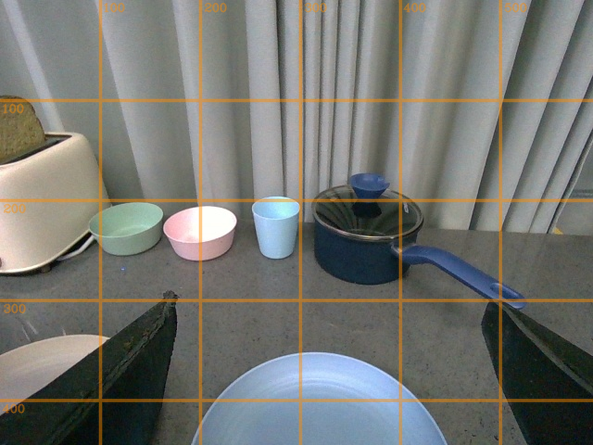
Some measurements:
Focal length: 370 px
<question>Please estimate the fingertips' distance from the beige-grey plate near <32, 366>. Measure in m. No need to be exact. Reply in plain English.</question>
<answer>The Euclidean distance from the gripper fingertips to the beige-grey plate near <32, 366> is 0.43 meters.</answer>
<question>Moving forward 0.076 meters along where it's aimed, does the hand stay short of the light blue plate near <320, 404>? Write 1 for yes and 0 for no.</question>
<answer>1</answer>
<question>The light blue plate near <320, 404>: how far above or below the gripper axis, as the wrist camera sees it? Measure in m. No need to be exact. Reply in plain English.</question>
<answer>The gripper's vertical error to the light blue plate near <320, 404>, expressed in its own frame, is 0.27 meters down.</answer>
